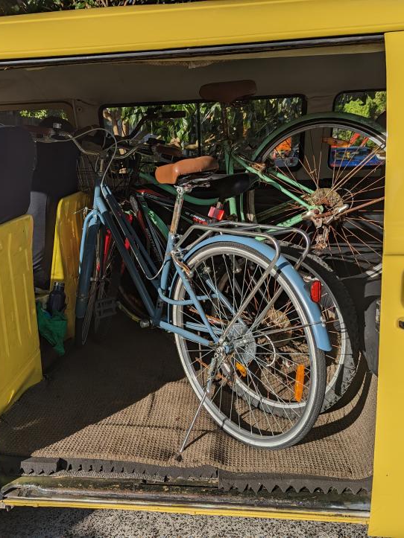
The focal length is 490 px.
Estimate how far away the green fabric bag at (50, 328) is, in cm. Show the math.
Opposite edges: (37, 302), (62, 355)
True size ≈ 38.1 cm
Size in pixels = sqrt((62 - 37)^2 + (355 - 302)^2) = 59 px
Distance from the camera = focal length * true size / size in pixels = 490 * 38.1 / 59 = 316.4 cm
